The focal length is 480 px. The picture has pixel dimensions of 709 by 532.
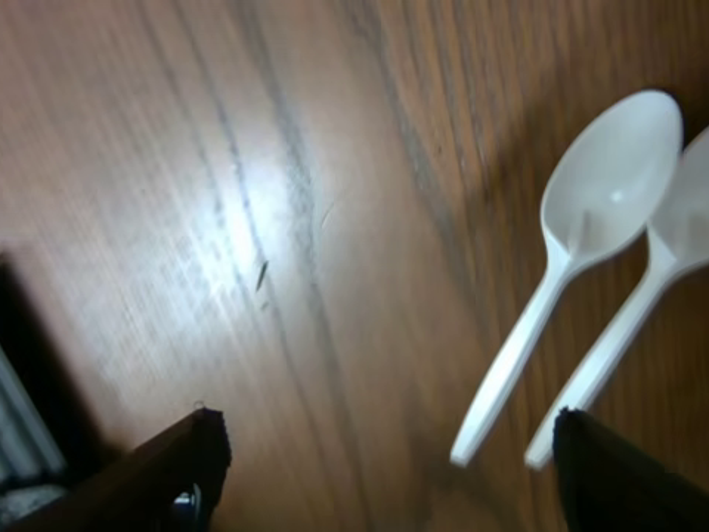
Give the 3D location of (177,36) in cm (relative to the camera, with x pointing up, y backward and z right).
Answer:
(8.6, -18.2, -6.6)

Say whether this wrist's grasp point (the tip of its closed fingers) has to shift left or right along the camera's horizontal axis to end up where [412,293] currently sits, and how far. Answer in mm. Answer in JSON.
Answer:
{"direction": "right", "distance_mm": 19}

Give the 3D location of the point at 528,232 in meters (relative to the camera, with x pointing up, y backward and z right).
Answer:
(0.013, -0.180, 0.067)

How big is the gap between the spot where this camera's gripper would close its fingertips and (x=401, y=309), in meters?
0.107

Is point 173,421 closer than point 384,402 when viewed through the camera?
No

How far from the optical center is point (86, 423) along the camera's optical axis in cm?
25.3

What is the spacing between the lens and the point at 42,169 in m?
0.211

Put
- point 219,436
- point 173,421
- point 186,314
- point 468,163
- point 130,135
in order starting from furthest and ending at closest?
1. point 173,421
2. point 186,314
3. point 130,135
4. point 468,163
5. point 219,436

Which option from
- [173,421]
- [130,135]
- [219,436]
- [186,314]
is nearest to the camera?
[219,436]

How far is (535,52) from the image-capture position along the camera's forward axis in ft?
0.526

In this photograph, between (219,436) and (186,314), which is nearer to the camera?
(219,436)

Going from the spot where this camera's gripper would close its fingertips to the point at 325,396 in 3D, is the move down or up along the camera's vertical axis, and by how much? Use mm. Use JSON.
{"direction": "down", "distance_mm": 26}

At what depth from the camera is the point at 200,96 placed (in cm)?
18.8

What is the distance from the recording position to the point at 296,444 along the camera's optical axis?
233 mm

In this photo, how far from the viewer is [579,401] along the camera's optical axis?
196 millimetres

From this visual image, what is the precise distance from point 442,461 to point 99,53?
0.735 ft

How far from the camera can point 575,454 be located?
81 mm

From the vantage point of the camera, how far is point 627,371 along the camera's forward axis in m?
0.190

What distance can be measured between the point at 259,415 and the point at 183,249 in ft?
0.283

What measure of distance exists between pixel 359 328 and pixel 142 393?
0.117 meters

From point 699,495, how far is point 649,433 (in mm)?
167

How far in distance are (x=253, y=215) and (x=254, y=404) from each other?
9.2cm

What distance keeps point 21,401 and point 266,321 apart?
0.122m

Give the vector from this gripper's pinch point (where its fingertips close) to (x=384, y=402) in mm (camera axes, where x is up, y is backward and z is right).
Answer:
(-28, -121, 9)

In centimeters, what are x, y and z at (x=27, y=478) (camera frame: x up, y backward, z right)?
(-10.4, -24.4, -16.1)

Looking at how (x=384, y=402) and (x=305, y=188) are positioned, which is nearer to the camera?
(x=305, y=188)

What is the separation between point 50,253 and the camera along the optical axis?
224mm
